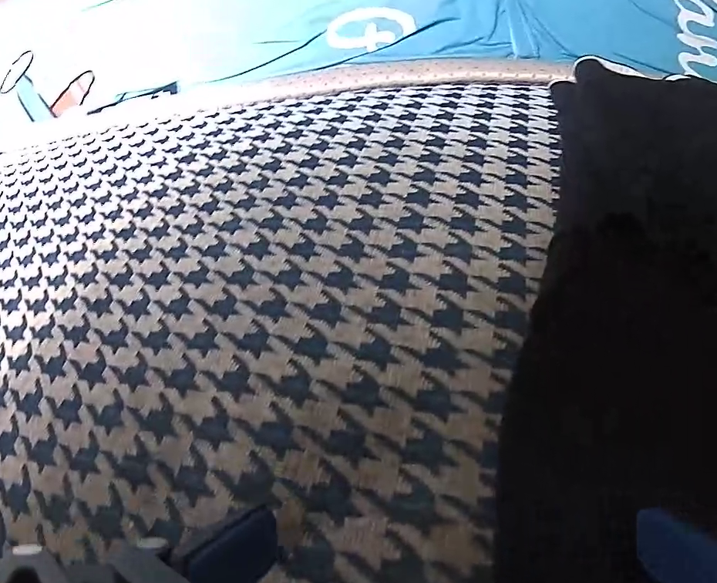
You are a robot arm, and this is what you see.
A string stretched from the spot at pixel (140, 211) to the spot at pixel (433, 21) would measure 0.282m.
Straight-line distance, the spot at pixel (129, 399) to the spot at pixel (139, 25): 0.453m.
Between the spot at pixel (63, 45) and the spot at pixel (480, 99), the greater distance from the camera belongs to the spot at pixel (63, 45).
From the look of it, the spot at pixel (305, 109) is 0.427m from the camera.
Checking the spot at pixel (433, 21) against the spot at pixel (140, 211), the farther from the camera turns out to be the spot at pixel (433, 21).
The spot at pixel (139, 25) is at a depth of 0.510m.
